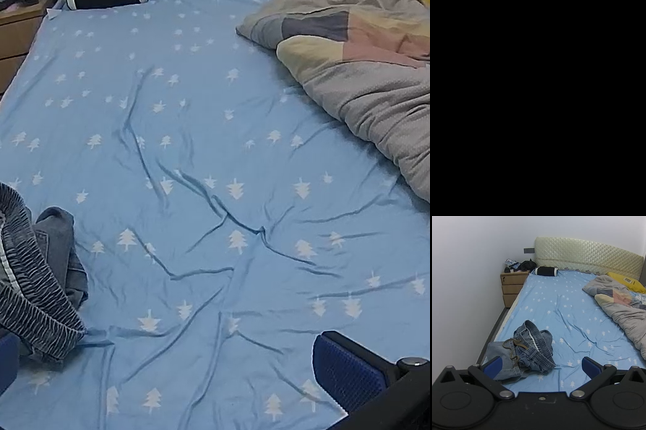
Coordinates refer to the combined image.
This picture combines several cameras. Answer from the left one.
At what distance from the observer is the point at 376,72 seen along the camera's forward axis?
0.800 metres

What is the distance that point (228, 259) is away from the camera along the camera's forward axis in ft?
2.239

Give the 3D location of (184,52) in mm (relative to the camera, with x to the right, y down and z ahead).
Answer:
(-75, -420, 1146)

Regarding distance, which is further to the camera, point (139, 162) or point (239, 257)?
point (139, 162)

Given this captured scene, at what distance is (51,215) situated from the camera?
0.664m

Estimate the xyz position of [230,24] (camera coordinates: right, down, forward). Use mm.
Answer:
(54, -548, 1250)

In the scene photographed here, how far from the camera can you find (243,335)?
0.595 meters

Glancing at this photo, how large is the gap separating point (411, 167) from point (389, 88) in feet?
0.517

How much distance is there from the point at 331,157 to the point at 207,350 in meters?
0.427

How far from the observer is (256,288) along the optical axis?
645 mm

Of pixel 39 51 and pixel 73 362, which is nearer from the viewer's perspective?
pixel 73 362

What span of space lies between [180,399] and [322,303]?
23.2cm

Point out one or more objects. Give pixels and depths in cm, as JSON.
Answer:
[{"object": "bed", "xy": [203, 126], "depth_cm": 91.2}]

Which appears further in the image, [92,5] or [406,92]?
[92,5]

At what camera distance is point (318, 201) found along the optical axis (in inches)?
29.36

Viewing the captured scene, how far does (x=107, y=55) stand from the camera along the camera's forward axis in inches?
46.32

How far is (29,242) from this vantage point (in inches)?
23.05

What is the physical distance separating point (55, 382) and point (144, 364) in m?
0.122
